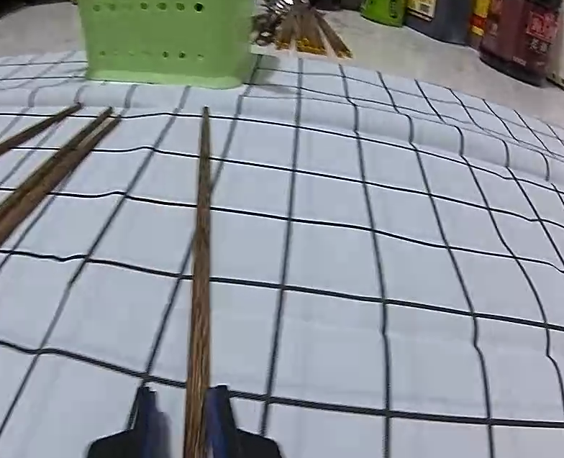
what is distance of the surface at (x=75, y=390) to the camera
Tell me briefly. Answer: Maybe 12.1cm.
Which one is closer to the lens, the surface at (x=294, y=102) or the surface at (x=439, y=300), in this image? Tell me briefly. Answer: The surface at (x=439, y=300), it seems.
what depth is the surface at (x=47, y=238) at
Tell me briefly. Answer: I'd say 17.5cm.
